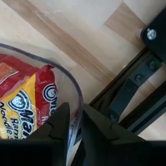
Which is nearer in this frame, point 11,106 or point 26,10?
point 11,106

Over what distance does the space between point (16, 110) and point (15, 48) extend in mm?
90

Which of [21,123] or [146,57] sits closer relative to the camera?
[21,123]

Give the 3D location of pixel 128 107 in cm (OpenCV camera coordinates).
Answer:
(6.4, 3.5, 22.4)

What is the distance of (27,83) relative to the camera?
0.404 feet

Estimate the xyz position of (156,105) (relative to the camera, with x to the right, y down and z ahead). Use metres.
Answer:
(0.091, 0.029, 0.203)

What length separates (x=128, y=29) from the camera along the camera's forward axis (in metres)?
0.19

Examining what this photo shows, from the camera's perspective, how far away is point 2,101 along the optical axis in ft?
0.42

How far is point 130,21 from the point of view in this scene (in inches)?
7.32

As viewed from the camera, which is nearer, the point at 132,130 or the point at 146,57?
the point at 146,57

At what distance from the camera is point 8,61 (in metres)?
0.16

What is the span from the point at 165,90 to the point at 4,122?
192 mm

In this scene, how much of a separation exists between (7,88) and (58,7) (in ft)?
0.36

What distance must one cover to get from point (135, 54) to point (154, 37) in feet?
0.11

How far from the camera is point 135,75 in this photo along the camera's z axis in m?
0.18

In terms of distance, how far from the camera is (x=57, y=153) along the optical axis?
41mm

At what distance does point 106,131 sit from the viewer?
0.07 meters
